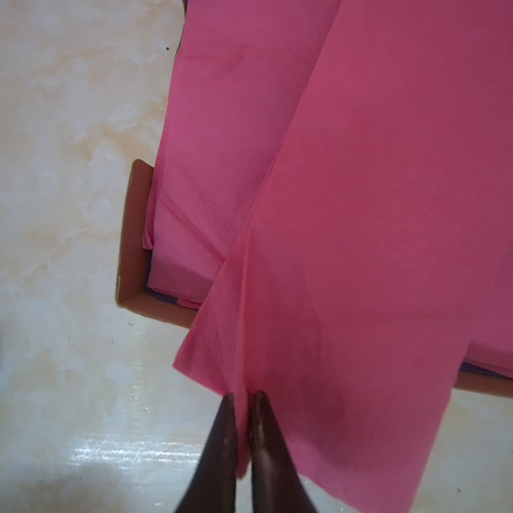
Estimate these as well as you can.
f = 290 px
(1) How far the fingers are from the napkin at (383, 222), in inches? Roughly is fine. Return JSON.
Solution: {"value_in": 3}
